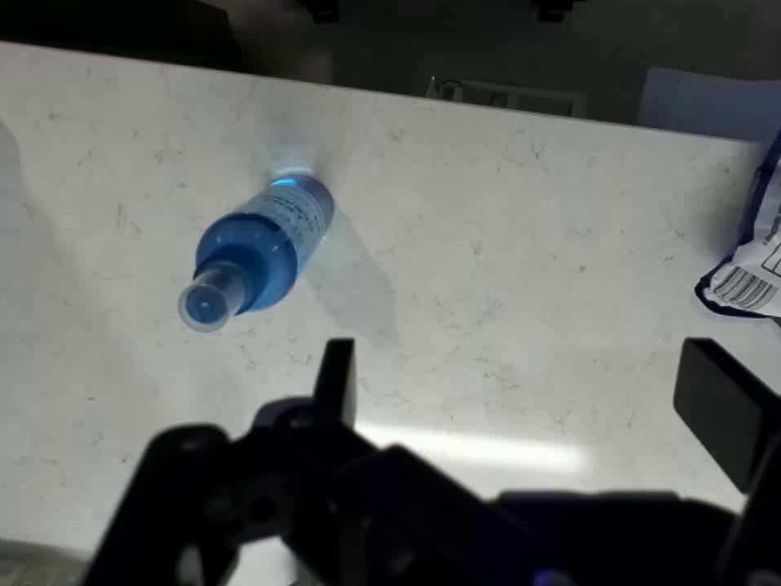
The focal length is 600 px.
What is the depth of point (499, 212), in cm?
41.4
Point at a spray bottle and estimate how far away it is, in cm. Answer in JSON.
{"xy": [268, 236], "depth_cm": 26.5}
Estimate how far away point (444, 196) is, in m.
0.410
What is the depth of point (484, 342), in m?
0.446
